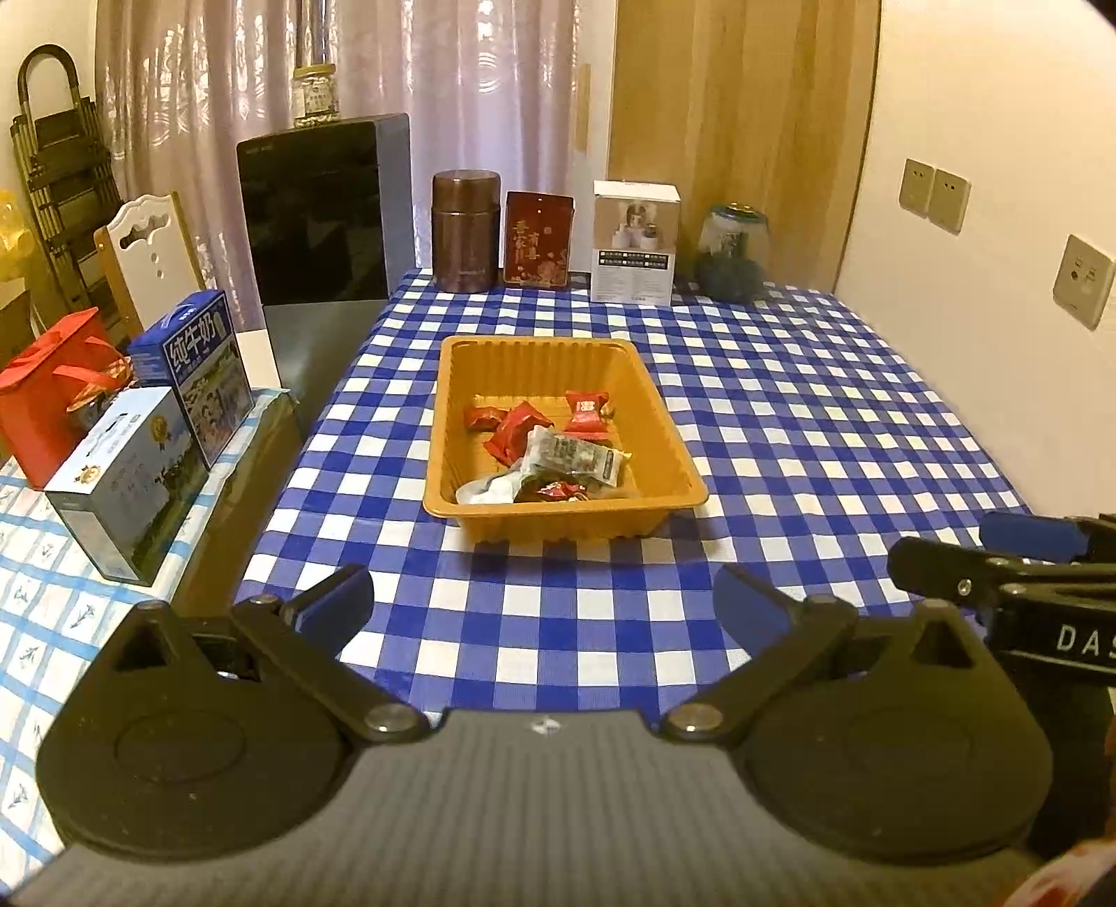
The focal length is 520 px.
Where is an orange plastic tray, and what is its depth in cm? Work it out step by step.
Position in the image: (447, 433)
Edges: (430, 440), (684, 445)
Size in pixels = √((684 - 430)² + (445 - 440)²) = 254 px
True size ≈ 21.4 cm
Distance = focal length × true size / size in pixels = 520 × 21.4 / 254 = 43.8 cm
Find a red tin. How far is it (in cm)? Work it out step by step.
Position in the image: (539, 239)
Edges: (504, 238), (570, 242)
Size in pixels = √((570 - 504)² + (242 - 238)²) = 66 px
True size ≈ 10.6 cm
Distance = focal length × true size / size in pixels = 520 × 10.6 / 66 = 83.5 cm
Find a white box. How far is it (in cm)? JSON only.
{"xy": [635, 241], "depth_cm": 75.9}
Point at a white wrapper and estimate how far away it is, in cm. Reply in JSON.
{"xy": [485, 489], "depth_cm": 42.8}
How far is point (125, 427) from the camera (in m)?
0.632
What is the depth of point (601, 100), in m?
0.830
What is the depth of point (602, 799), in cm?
4.6
